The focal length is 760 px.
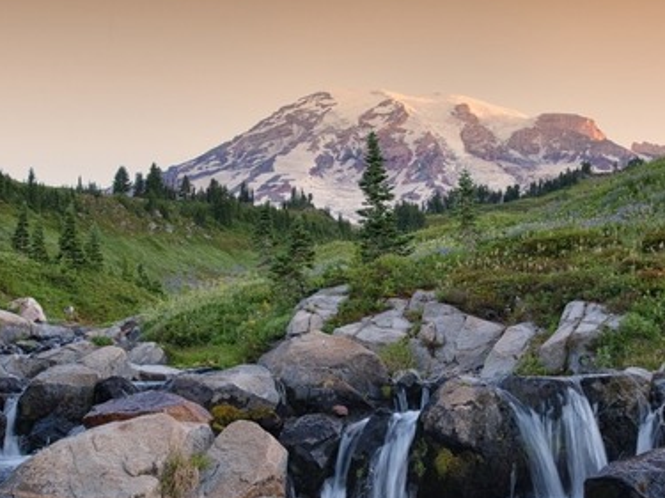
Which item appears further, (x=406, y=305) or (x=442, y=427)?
(x=406, y=305)

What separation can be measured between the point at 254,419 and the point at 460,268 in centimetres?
1276

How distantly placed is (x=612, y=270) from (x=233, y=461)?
48.9 feet

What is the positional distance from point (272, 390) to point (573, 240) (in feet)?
51.8

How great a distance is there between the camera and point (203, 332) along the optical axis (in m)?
28.7

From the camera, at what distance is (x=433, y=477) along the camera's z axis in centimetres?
1369

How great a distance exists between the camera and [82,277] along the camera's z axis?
65.2 meters

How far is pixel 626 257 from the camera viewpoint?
23.9 m

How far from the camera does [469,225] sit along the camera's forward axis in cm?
3328

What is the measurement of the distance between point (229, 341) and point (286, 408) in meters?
11.0

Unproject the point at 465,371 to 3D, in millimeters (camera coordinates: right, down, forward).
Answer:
(3636, 3345, 20437)

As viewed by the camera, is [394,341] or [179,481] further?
[394,341]

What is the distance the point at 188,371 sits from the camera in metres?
21.6

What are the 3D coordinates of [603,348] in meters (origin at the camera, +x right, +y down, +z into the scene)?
(6.91, 2.53, 18.92)

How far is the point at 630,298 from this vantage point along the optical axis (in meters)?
20.6

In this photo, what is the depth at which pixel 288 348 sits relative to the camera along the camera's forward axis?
18522 mm

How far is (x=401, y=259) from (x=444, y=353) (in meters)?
7.95

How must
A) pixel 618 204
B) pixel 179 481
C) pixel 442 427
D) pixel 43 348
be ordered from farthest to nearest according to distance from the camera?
pixel 618 204, pixel 43 348, pixel 442 427, pixel 179 481

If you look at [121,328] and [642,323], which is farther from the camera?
[121,328]

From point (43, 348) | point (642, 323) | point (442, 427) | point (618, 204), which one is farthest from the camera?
point (618, 204)

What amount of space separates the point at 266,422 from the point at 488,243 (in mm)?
16784

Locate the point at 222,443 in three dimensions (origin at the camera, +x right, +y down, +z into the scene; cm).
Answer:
(-182, 326, 1267)

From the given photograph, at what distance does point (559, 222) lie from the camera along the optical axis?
38.5 metres
